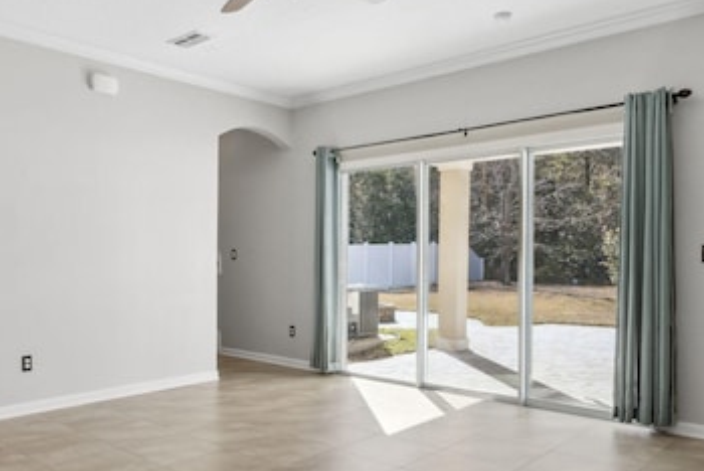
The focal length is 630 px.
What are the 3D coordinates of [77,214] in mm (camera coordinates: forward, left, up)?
(4913, 2262, 175)

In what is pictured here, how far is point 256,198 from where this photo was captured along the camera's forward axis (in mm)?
7370

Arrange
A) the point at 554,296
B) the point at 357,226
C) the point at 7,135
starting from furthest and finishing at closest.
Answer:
the point at 357,226
the point at 554,296
the point at 7,135

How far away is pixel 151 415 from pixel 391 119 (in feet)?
11.6

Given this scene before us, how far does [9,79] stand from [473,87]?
3.80m

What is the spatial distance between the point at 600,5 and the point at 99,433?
14.9 ft

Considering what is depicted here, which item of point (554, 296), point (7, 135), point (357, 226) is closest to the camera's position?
point (7, 135)

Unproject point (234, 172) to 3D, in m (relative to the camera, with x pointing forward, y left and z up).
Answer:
(7.64, 1.47, 0.77)

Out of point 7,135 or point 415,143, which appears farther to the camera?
point 415,143

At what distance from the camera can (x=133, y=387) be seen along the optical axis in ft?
17.2

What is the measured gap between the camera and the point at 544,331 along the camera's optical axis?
535cm

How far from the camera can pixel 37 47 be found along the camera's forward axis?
4678mm

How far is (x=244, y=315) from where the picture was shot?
747cm

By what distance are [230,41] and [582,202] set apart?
3.06 m

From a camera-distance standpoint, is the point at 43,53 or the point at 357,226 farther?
the point at 357,226

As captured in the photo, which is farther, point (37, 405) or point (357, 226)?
point (357, 226)

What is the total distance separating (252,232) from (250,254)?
0.87 ft

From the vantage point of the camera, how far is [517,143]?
5420mm

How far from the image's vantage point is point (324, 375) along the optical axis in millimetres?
6452

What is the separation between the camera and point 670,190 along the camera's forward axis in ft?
15.3

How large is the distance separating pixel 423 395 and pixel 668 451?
1969 millimetres

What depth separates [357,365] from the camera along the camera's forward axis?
658 cm

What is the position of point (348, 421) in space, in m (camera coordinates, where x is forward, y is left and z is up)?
(4.66, 0.04, -1.40)
